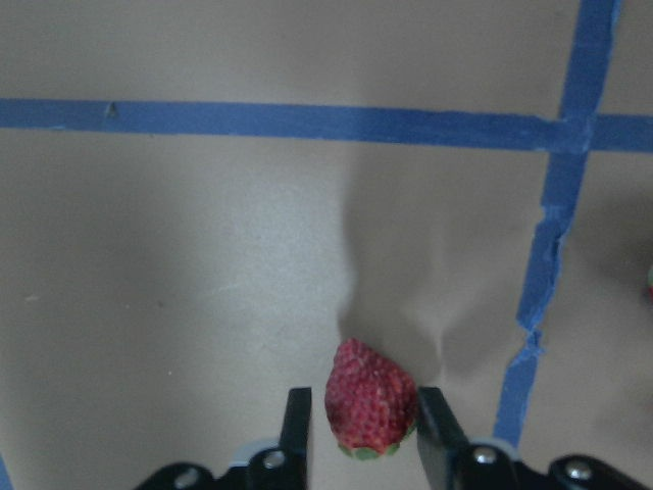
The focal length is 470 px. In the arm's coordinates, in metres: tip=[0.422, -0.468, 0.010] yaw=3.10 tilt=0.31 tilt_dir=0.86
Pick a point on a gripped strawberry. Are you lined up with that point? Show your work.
Gripped strawberry: at (370, 398)
Where the gripper would land: (363, 417)
Error right in the picture ≈ 0.003 m
Error up in the picture ≈ 0.015 m
Picture right, in the arm's axes = (cos(yaw), sin(yaw)) = (cos(3.10), sin(3.10)) = (-0.999, 0.042)
Picture up, in the arm's axes = (-sin(yaw), cos(yaw)) = (-0.042, -0.999)
Move = error right × picture right + error up × picture up = 0.003 × (-0.999, 0.042) + 0.015 × (-0.042, -0.999) = (-0.004, -0.015) m
New position = tip + move = (0.422, -0.468) + (-0.004, -0.015) = (0.418, -0.483) m
Length of the move = √((-0.004)² + (-0.015)²) = 0.016 m
Lined up (within 0.02 m)? 0.016 < 0.02, so yes
